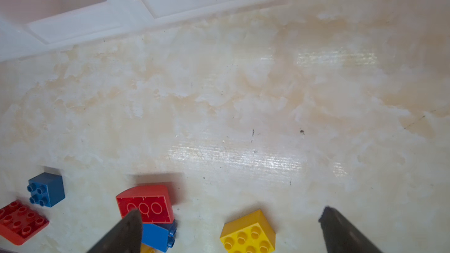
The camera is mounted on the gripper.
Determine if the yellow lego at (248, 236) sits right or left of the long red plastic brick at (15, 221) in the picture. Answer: right
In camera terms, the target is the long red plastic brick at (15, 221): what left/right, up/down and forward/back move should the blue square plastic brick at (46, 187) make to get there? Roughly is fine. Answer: left: 6 centimetres, down: 5 centimetres, forward: 2 centimetres
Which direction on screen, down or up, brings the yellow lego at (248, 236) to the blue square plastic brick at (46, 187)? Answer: up
